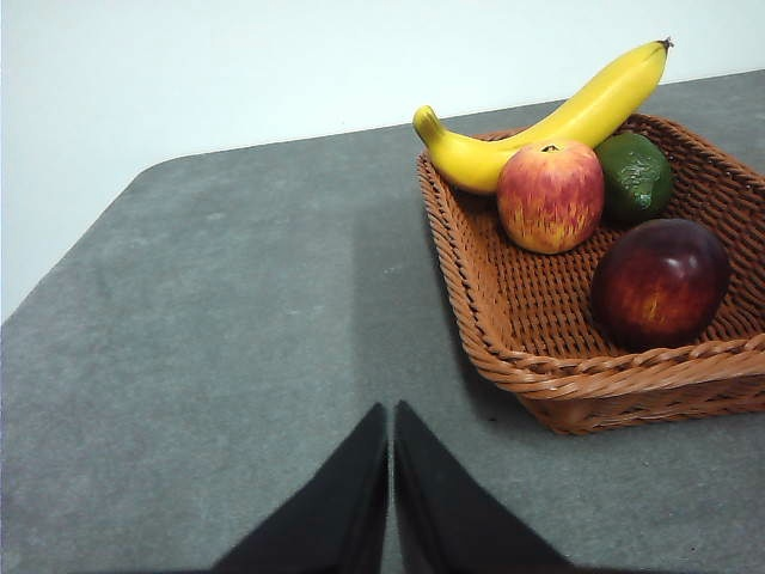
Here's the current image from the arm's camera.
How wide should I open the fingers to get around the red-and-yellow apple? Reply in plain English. I'd put it at 2.6 inches.
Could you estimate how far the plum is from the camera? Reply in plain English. Roughly 10.1 inches.
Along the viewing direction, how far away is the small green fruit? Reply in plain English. That's 14.3 inches.
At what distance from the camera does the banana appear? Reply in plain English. About 16.0 inches.
